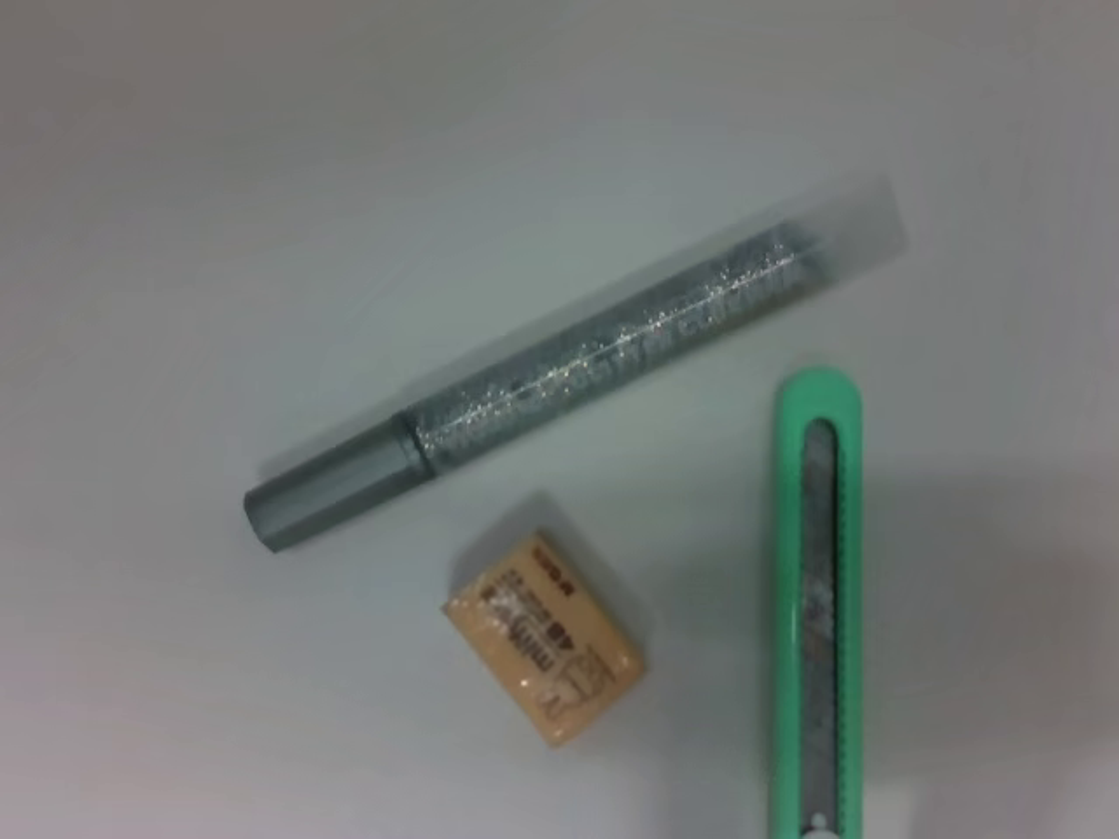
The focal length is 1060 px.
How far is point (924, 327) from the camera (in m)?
0.20
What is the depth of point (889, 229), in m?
0.20
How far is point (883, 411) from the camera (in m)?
0.20
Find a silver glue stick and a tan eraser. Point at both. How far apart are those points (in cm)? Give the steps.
Silver glue stick: at (542, 392), depth: about 19.0 cm
Tan eraser: at (542, 644), depth: about 18.4 cm
Difference in the image plane: about 4.4 cm
Depth difference = 19.0 - 18.4 = 0.6 cm
Total distance = sqrt(difference in the image plane^2 + depth difference^2) = sqrt(4.4^2 + 0.6^2) = 4.4 cm
